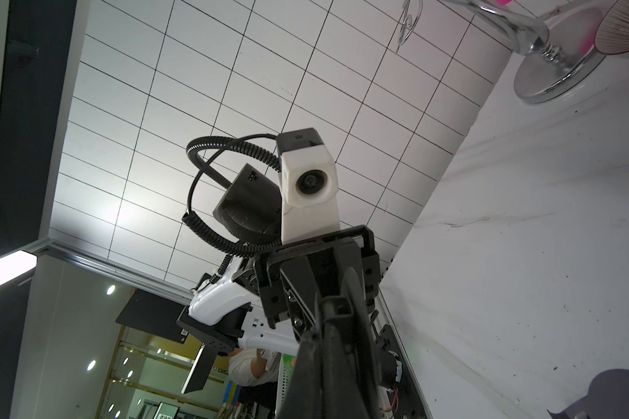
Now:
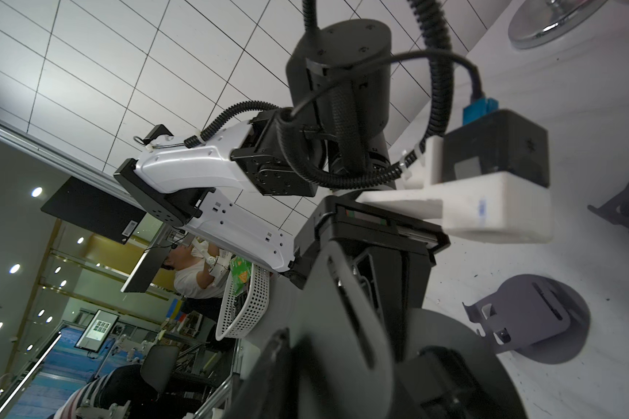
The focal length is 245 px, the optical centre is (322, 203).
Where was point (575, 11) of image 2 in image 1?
[580, 64]
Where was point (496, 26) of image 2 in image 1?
[501, 83]
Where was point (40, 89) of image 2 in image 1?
[118, 222]
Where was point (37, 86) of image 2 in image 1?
[116, 221]
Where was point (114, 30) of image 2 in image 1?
[171, 166]
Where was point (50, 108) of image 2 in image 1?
[125, 235]
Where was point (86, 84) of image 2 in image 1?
[151, 211]
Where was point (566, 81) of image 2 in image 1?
[592, 134]
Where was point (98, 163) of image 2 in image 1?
[160, 273]
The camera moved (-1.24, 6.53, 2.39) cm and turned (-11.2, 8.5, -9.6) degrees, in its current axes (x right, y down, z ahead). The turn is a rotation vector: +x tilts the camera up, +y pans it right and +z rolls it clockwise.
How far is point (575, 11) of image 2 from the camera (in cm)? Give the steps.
Same point in image 1: (580, 64)
Lens distortion: small, but non-square pixels can throw off triangulation
Depth by eye ≈ 38.3 cm
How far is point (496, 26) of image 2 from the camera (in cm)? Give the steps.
Same point in image 1: (501, 83)
Lens distortion: small, but non-square pixels can throw off triangulation
Depth by eye ≈ 55.4 cm
